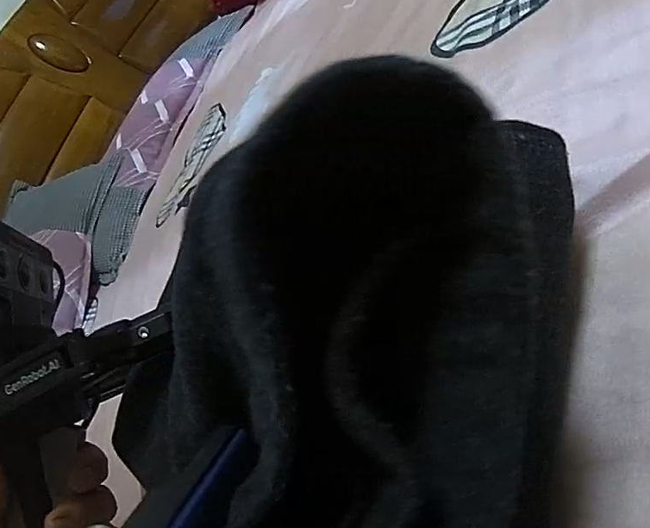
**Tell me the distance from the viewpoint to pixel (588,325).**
The depth is 0.14 meters.

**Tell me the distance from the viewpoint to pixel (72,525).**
The depth is 0.22 meters.

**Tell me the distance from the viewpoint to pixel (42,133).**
The depth is 1.13 meters.

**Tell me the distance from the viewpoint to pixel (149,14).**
The depth is 1.34 meters.

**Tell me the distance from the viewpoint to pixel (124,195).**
The depth is 0.89 meters.

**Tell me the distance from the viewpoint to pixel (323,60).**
The depth is 0.48 meters.

